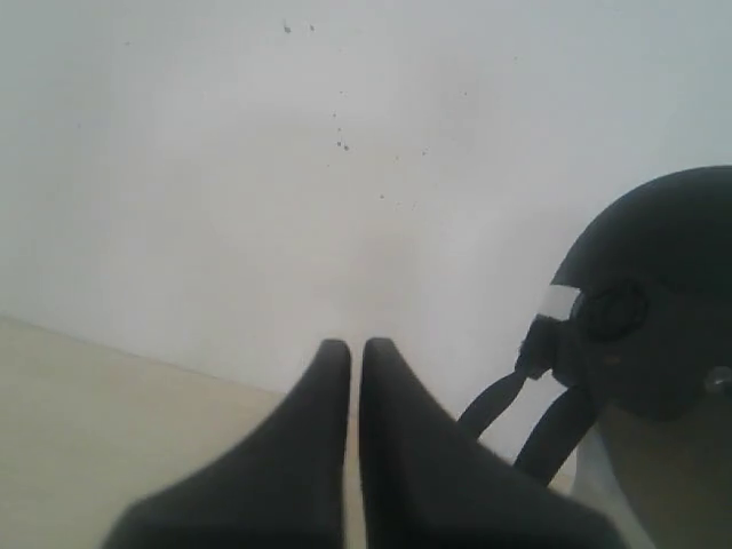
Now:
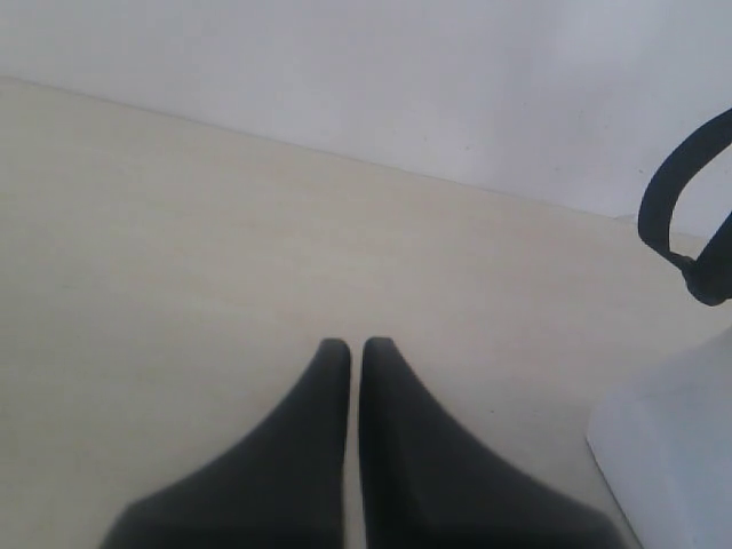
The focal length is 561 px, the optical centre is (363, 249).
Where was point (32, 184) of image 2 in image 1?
out of view
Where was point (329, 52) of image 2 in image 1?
[198, 277]
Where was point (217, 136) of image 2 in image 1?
[65, 347]
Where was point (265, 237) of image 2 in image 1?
[97, 467]
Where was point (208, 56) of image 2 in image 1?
[73, 270]
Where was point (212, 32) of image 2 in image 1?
[82, 249]
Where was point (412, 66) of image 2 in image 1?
[274, 297]
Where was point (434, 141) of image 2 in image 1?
[290, 365]
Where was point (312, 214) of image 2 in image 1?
[155, 440]
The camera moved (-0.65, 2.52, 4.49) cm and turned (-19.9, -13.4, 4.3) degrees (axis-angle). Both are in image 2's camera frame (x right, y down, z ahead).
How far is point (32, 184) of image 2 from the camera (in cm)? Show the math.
Match in image 1: out of view, so can't triangulate
Estimated depth ~ 50.7 cm
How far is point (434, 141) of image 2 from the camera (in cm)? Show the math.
Match in image 1: (290, 365)
Lens distortion: small
Without the rotation = (290, 365) rotated by (19.9, 13.4, -4.3) degrees = (425, 167)
Shift in y = 167 - 141 = 26 px
Pixels from centre = 167 - 249 = -82 px
Depth = (focal length * move down - pixels from centre * move ahead) / shift = (561 * 2.52 - (-82) * 4.49) / 26 = (1413.72 - (-368.18)) / 26 = 1781.9 / 26 = 68.5 cm
